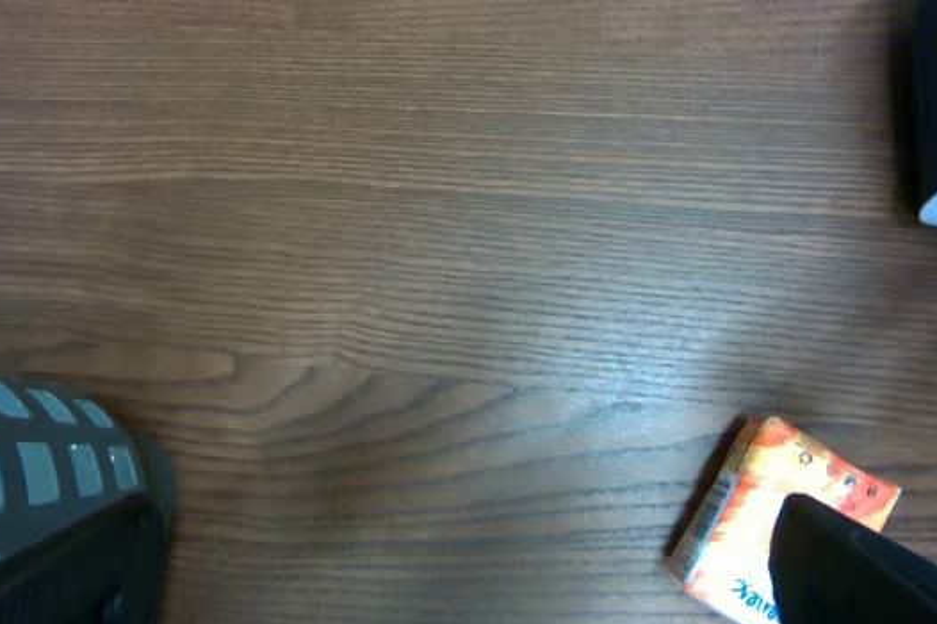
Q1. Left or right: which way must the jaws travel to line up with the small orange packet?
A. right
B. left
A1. A.

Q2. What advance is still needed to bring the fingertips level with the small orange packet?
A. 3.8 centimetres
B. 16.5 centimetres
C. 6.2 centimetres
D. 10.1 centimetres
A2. D.

